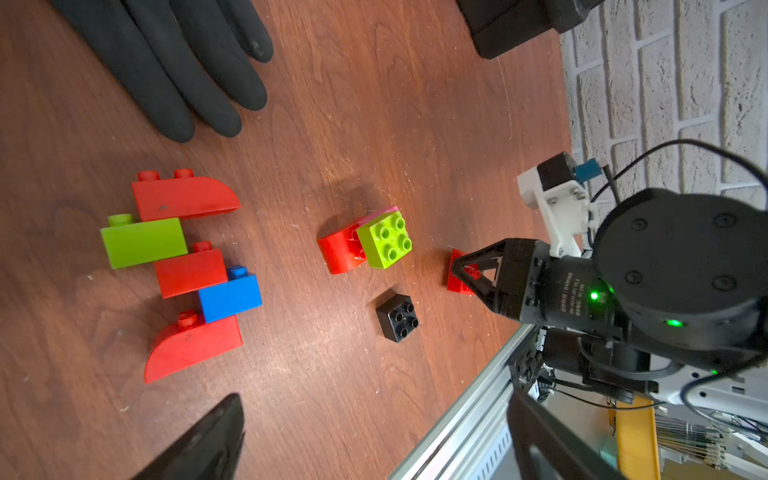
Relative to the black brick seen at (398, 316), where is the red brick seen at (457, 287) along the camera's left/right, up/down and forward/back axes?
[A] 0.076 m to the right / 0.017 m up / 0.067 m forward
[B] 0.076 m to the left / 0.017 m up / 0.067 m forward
A
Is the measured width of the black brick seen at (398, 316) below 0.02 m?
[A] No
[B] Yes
A
